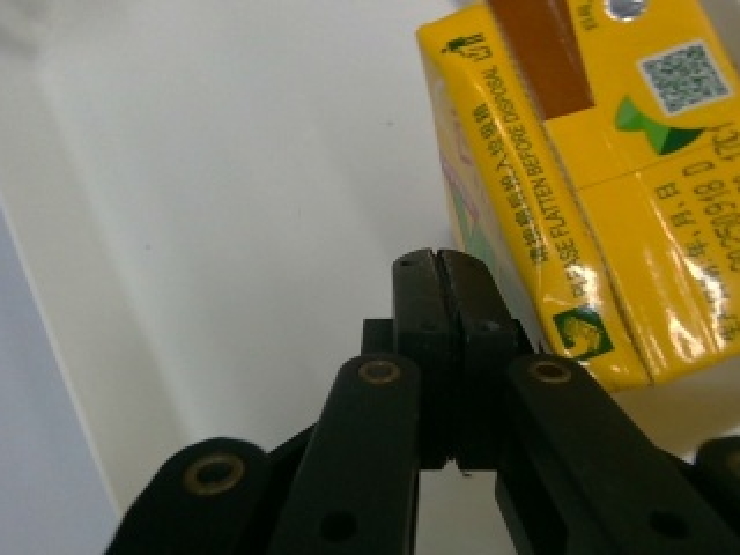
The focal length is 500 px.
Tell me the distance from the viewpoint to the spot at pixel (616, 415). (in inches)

Close to 2.5 in.

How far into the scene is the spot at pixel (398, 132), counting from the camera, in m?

0.190 m or so.

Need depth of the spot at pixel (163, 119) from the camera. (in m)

0.217 m.

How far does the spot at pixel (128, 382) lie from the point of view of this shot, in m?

I'd estimate 0.186 m.

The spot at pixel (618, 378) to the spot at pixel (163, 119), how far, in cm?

Looks like 20.3 cm.

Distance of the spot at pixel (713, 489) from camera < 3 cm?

No.

